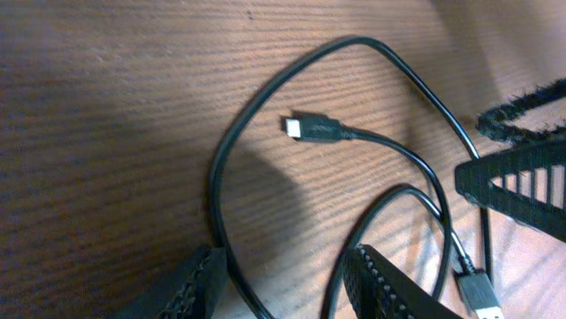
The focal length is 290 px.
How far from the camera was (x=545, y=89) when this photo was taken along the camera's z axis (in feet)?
0.586

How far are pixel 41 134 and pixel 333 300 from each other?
0.118m

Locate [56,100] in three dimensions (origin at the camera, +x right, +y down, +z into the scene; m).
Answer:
(-0.066, -0.017, 0.082)

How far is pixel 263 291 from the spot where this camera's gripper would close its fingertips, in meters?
0.021

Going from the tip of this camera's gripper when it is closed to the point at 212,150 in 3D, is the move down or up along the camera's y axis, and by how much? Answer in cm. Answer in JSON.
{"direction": "up", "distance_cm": 3.7}

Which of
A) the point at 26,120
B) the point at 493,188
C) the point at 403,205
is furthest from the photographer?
the point at 403,205

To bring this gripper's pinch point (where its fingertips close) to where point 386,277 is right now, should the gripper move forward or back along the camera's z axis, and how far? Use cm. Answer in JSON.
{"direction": "back", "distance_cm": 2.5}

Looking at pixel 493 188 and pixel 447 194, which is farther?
pixel 447 194

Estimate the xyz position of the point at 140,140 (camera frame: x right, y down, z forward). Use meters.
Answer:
(-0.047, -0.006, 0.092)

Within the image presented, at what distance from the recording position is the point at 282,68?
0.410 ft

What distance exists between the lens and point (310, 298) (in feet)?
0.384

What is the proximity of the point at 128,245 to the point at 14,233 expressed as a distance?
2.7 centimetres

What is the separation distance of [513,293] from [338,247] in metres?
0.167

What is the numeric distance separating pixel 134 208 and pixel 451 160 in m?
0.180

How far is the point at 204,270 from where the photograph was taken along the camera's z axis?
75 millimetres

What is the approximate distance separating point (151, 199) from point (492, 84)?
25.9 centimetres

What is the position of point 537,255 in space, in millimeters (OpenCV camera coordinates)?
(203, 77, 229)

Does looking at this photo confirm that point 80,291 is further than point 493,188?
No

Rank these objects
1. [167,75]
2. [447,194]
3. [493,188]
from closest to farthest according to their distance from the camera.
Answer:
1. [167,75]
2. [493,188]
3. [447,194]

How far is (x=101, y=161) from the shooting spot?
0.086m

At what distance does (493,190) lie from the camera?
0.401ft

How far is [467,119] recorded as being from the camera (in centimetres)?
20.0

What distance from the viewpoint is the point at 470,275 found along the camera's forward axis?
6.48 inches

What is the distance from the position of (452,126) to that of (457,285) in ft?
0.322

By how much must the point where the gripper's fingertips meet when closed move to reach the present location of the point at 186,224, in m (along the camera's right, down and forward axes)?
(-0.032, -0.012, 0.001)

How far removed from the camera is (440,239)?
167 mm

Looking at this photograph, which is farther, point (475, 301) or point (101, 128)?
point (475, 301)
